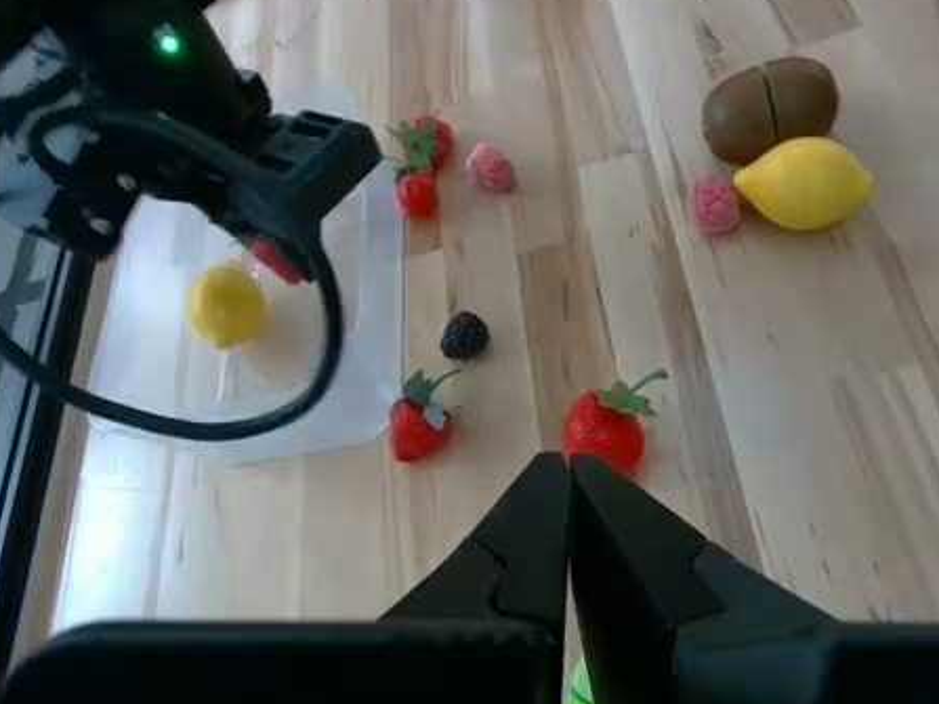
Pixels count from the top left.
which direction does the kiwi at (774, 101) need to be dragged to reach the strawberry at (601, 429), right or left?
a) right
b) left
b)
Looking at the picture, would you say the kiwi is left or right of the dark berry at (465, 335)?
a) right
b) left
a)
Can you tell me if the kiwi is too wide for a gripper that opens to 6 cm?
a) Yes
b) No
b)
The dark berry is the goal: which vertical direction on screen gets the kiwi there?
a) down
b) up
a)
